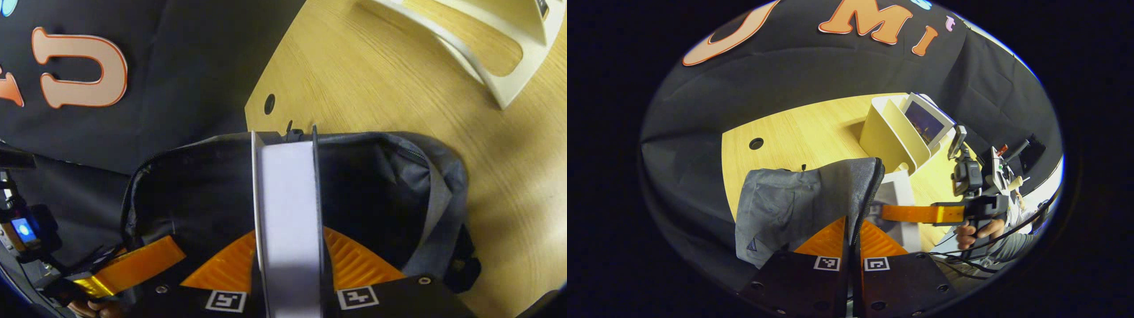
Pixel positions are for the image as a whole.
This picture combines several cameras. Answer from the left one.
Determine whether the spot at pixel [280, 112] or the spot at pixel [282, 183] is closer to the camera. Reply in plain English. Looking at the spot at pixel [280, 112] and the spot at pixel [282, 183], what sits nearer the lens is the spot at pixel [282, 183].
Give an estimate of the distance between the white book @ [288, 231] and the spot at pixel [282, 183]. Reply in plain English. The segment joining the white book @ [288, 231] and the spot at pixel [282, 183] has a length of 1.2 in.
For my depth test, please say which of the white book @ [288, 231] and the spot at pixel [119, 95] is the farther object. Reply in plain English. Of the pair the white book @ [288, 231] and the spot at pixel [119, 95], the one farther out is the spot at pixel [119, 95].
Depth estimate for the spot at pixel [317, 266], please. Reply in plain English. Looking through the camera, the spot at pixel [317, 266] is about 4.4 in away.
